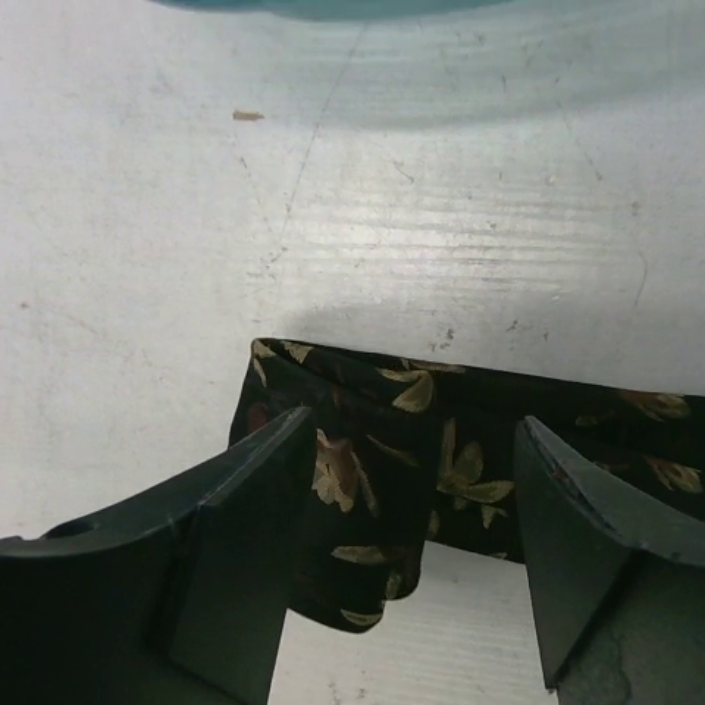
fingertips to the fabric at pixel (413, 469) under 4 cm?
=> yes
